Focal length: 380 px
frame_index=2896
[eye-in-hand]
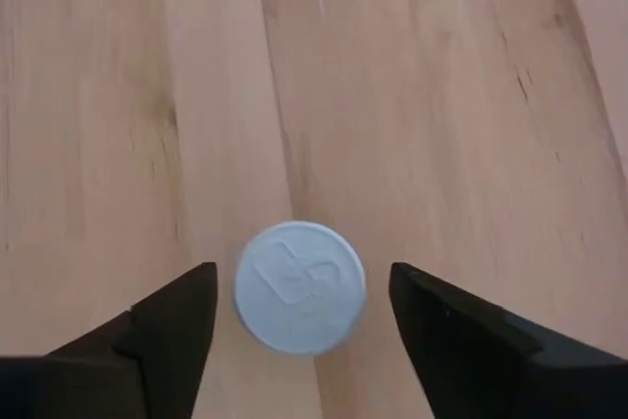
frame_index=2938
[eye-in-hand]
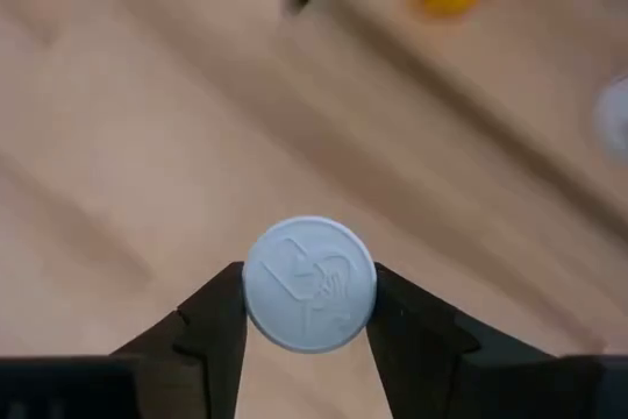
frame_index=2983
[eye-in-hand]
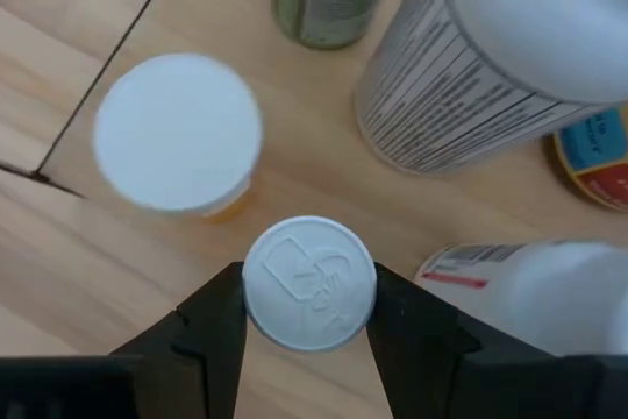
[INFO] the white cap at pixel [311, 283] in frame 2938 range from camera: 3 inches
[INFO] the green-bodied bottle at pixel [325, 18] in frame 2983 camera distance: 6 inches
